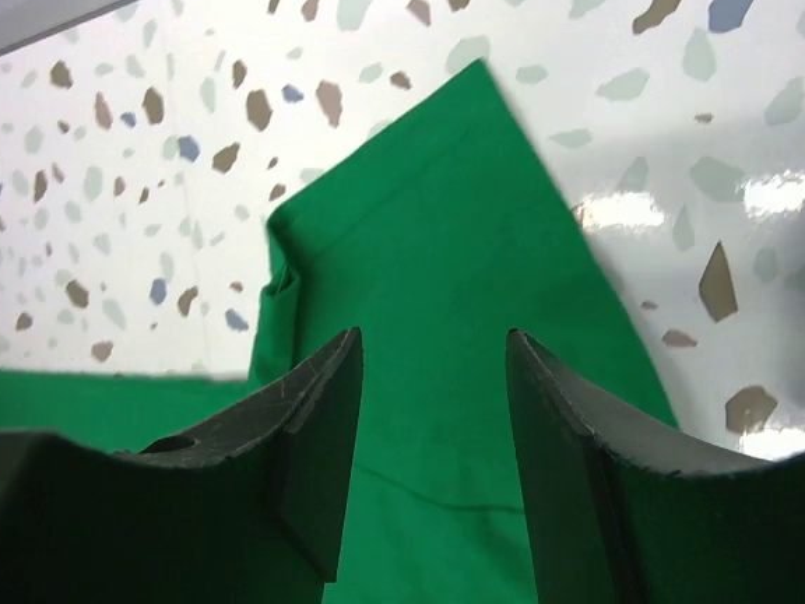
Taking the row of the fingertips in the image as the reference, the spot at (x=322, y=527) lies below it.
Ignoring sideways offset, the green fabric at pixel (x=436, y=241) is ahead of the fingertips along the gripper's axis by 0.076 meters.
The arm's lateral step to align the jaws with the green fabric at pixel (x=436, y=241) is 0.001 meters right.
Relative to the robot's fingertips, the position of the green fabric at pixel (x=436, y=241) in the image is higher.
